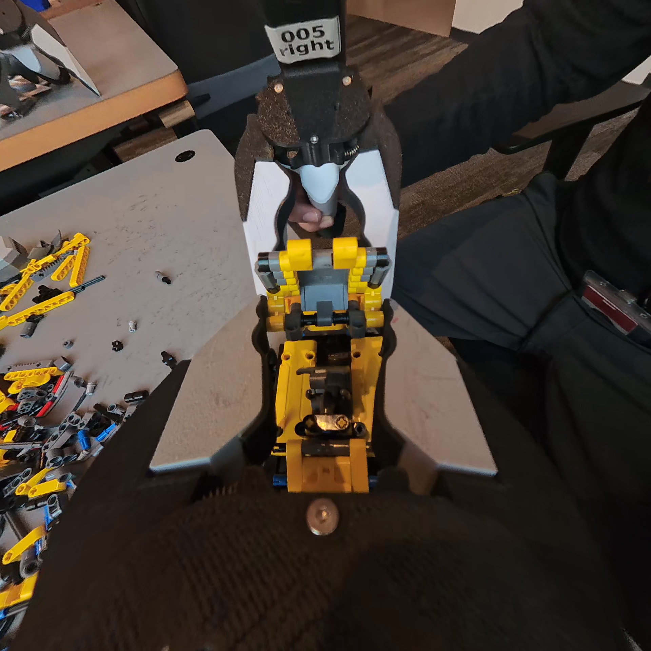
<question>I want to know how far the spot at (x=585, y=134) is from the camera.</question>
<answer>Close to 44.1 cm.</answer>
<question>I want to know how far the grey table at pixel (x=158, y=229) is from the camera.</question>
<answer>Close to 35.7 cm.</answer>
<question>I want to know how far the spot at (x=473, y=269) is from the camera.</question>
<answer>Close to 36.3 cm.</answer>
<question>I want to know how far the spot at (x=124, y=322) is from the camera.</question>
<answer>Close to 28.1 cm.</answer>
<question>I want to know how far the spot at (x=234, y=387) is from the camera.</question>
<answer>Close to 8.1 cm.</answer>
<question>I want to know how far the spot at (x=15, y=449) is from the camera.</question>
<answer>Close to 21.8 cm.</answer>
